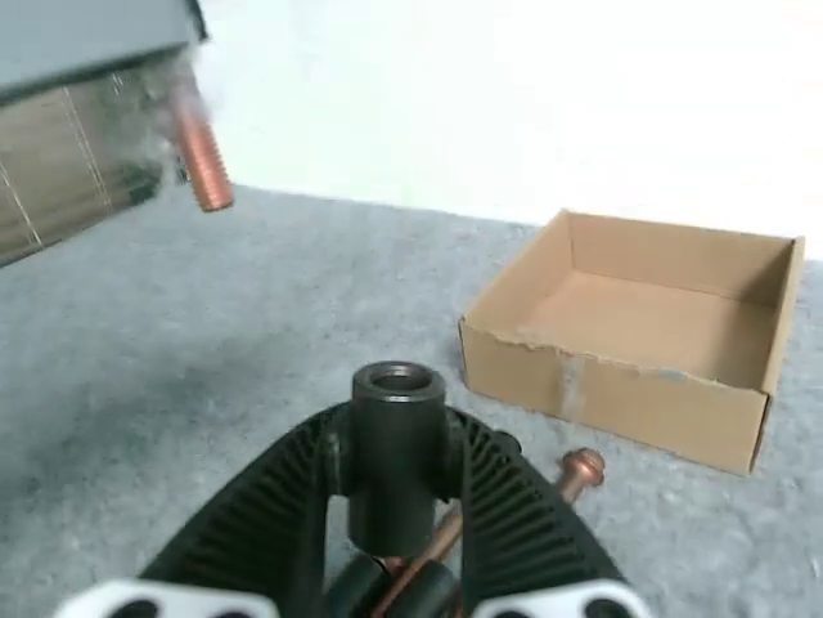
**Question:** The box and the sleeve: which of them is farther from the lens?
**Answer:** The box

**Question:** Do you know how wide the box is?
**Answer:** Approx. 0.152m

